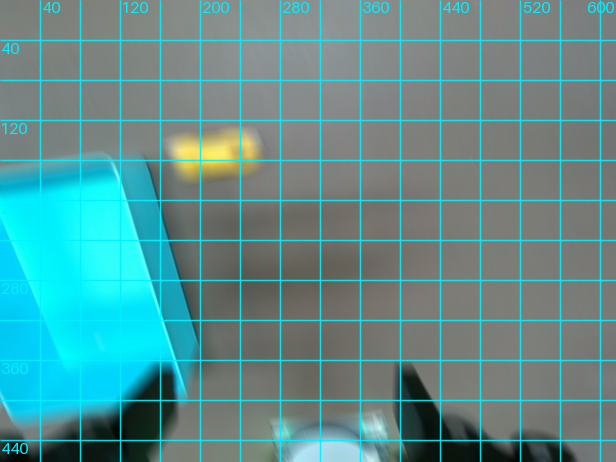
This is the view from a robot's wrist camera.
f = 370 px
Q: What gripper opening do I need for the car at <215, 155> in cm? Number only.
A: 4.5
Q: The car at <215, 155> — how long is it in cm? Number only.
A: 12.4
